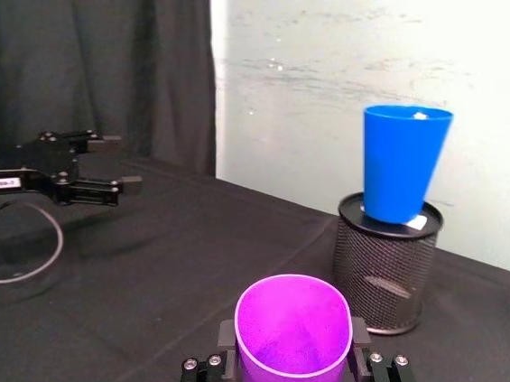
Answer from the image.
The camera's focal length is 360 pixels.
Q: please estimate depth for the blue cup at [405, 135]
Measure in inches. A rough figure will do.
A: 9 inches.
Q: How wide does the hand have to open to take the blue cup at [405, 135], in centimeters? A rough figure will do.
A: 5 centimeters wide.
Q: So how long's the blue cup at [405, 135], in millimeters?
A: Roughly 94 millimeters.
